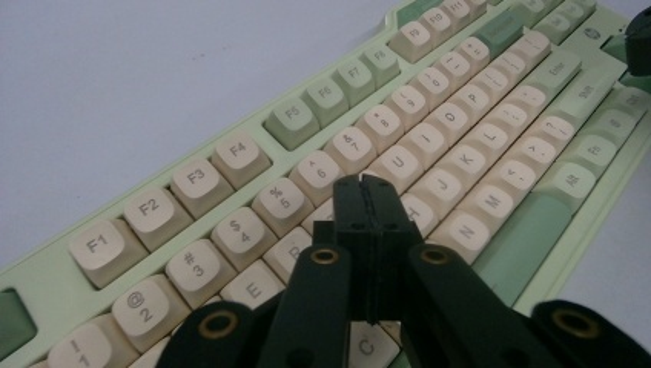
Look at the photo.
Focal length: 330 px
Prompt: does the surface at (363, 16) sit further than 20 cm away from the lens
Response: Yes.

Prompt: For this photo, is the surface at (381, 166) or the surface at (229, 344) closer to the camera?
Response: The surface at (229, 344).

Prompt: What is the distance between the surface at (442, 23) and the surface at (229, 344), measured point to point? A rough figure will do.
Response: 19 cm.

Prompt: Of the surface at (442, 23) and the surface at (292, 224), which is a longer way from the camera?
Response: The surface at (442, 23).

Prompt: Looking at this photo, is the surface at (547, 181) or the surface at (327, 342) farther from where the picture was taken?
Response: The surface at (547, 181).

Prompt: Calculate the distance from the surface at (363, 16) to the surface at (547, 181). A rough figure will do.
Response: 17 cm.

